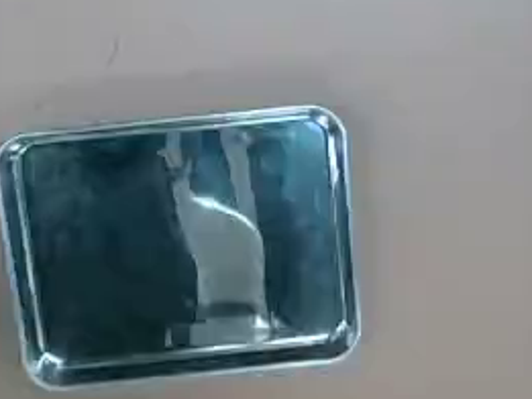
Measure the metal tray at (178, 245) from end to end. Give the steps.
True size ≈ 26.8 cm
Endpoints: (7, 264), (350, 231)
Size in pixels = √((350 − 7)² + (264 − 231)²) = 345 px
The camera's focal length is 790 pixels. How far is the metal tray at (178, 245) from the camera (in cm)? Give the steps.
Distance from the camera = focal length × true size ÷ size in pixels = 790 × 26.8 ÷ 345 = 61.4 cm
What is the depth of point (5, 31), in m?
0.590
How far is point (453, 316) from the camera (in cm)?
63.5
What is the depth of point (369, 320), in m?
0.633
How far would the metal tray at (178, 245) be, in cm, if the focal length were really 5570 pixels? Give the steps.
Distance from the camera = focal length × true size ÷ size in pixels = 5570 × 26.8 ÷ 345 = 432.7 cm
